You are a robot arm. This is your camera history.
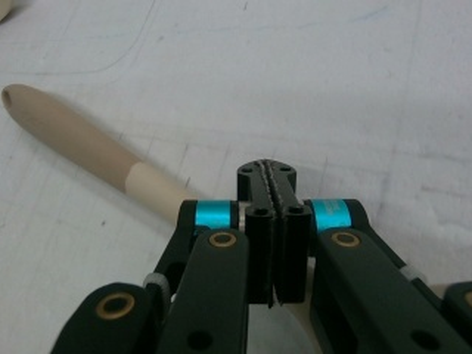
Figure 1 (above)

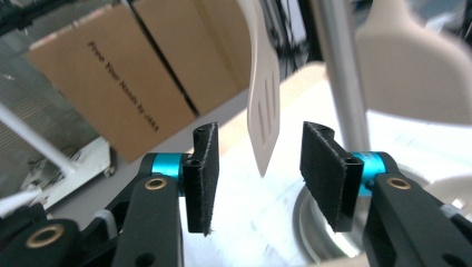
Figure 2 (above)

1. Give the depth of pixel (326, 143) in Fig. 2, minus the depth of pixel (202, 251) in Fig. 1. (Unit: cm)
2.1 centimeters.
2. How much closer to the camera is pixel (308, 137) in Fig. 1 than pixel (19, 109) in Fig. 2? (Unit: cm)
190.5 centimeters.
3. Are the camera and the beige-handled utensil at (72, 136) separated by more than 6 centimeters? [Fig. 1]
Yes.
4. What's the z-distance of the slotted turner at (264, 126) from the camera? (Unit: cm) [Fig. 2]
18.7 centimeters.
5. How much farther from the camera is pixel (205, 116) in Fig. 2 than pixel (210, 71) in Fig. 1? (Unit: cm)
175.7 centimeters.
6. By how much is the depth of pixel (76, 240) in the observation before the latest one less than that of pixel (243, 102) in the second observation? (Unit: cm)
168.6 centimeters.
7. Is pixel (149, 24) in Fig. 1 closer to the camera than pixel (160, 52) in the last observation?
Yes.
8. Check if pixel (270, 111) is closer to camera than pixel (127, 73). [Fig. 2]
Yes.
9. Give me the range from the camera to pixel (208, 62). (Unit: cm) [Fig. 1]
14.8 centimeters.
